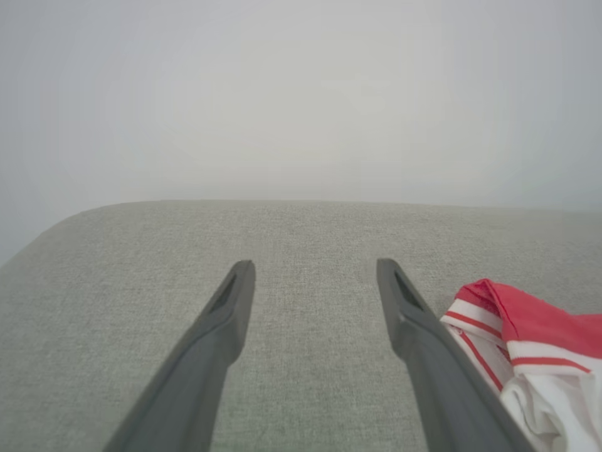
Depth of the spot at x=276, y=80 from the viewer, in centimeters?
About 44.1 centimeters from the camera.
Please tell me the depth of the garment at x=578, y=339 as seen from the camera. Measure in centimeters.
It's about 16.3 centimeters away.
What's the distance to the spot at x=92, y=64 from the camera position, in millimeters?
Approximately 425 millimeters.
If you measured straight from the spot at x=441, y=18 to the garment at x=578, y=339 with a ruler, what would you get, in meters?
They're about 0.414 meters apart.
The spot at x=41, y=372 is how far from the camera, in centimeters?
The spot at x=41, y=372 sits about 19.3 centimeters away.
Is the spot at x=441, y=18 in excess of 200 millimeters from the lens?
Yes.
